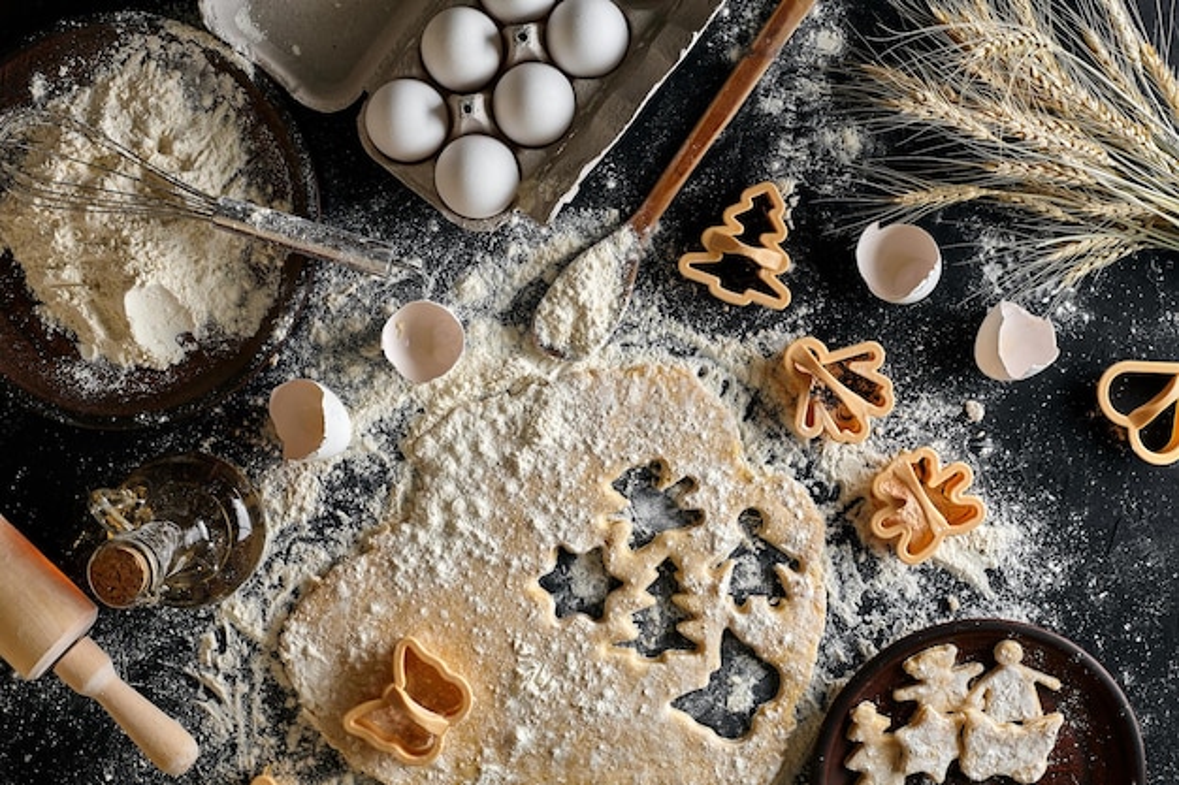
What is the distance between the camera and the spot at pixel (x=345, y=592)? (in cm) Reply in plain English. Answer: 98.8 cm from the camera.
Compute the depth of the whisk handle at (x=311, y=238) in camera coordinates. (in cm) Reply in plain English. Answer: About 92.8 cm.
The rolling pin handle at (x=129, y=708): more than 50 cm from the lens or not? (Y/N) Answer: Y
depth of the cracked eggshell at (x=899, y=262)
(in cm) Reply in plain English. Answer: Depth: 98.3 cm.
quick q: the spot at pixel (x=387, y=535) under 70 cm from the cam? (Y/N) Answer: N
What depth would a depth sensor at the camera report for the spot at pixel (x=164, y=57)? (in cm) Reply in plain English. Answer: Roughly 94.7 cm.
